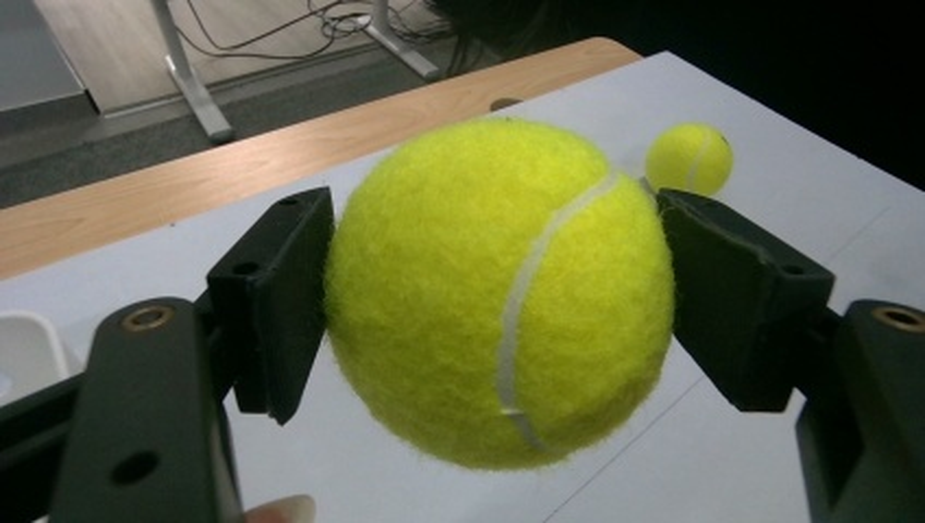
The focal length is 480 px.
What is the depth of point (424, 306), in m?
0.062
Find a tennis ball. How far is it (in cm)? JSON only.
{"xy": [498, 280], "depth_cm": 6.0}
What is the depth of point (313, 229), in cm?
8.9
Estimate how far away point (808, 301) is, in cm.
7.2
